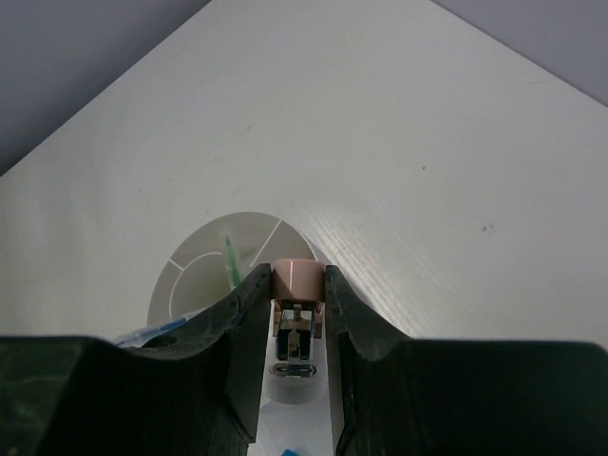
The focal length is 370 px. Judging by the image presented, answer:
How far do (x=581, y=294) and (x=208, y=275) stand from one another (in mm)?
272

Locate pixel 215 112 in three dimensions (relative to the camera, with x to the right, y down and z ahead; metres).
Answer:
(-0.131, -0.151, 0.500)

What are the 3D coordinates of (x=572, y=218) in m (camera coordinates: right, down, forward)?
(0.205, -0.006, 0.291)

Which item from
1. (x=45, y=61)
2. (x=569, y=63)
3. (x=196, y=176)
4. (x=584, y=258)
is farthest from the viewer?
(x=45, y=61)

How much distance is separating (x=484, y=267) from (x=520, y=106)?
0.522 ft

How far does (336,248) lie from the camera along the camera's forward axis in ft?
1.169

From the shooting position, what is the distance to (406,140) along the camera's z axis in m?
0.374

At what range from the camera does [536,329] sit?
271 millimetres

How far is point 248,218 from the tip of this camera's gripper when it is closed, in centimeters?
15.6

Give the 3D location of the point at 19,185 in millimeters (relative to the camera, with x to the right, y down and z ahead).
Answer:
(-489, -66, 615)

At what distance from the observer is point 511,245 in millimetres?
300

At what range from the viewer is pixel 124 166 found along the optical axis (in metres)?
0.528

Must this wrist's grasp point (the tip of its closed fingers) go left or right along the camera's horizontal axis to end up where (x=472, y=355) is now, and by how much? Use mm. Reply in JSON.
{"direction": "right", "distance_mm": 20}

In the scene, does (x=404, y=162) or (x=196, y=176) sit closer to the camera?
(x=404, y=162)

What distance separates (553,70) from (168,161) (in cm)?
44.7

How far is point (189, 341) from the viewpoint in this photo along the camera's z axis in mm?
73

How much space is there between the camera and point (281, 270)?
14.3cm

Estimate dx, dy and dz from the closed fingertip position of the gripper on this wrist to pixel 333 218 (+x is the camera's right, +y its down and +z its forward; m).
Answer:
(0.027, -0.025, 0.220)

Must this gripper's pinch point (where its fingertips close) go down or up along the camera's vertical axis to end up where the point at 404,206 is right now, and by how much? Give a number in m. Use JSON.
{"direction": "up", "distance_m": 0.036}

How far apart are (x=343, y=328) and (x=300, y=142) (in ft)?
1.183

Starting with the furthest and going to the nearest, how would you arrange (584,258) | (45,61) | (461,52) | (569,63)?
(45,61)
(461,52)
(569,63)
(584,258)

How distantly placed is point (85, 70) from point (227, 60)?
0.307 m

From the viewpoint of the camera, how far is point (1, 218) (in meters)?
0.598

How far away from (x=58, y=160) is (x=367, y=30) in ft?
1.706

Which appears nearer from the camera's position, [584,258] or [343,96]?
[584,258]

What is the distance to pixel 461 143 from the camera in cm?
35.0
